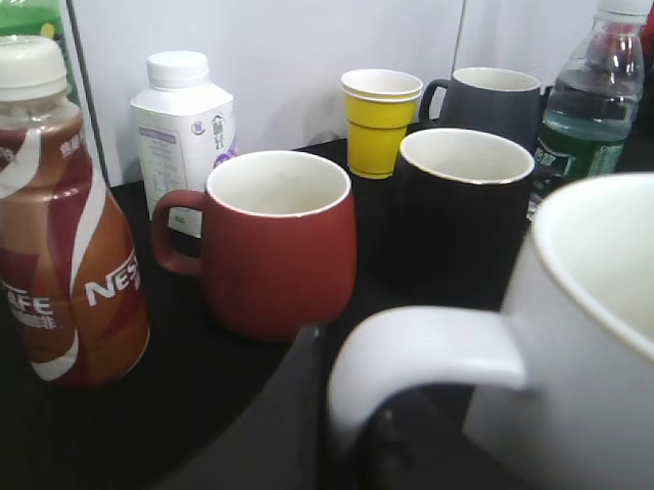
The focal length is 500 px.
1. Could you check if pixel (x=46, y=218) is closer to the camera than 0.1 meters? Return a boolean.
false
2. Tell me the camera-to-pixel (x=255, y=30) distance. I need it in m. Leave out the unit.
0.442
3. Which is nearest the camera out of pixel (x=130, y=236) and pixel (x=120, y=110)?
pixel (x=130, y=236)
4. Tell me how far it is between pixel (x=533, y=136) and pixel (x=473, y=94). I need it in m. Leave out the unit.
0.069
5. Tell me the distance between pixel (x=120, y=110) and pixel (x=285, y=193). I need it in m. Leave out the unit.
0.187
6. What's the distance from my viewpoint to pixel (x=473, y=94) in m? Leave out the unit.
0.454
